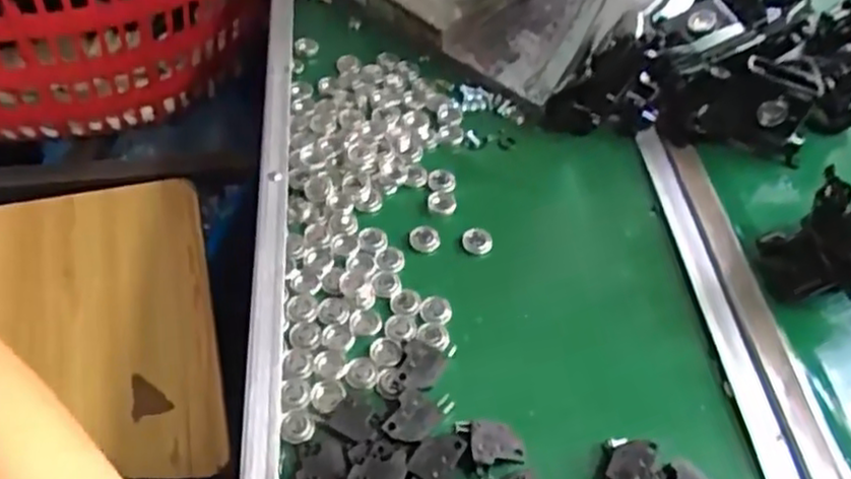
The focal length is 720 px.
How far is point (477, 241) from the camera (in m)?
0.46
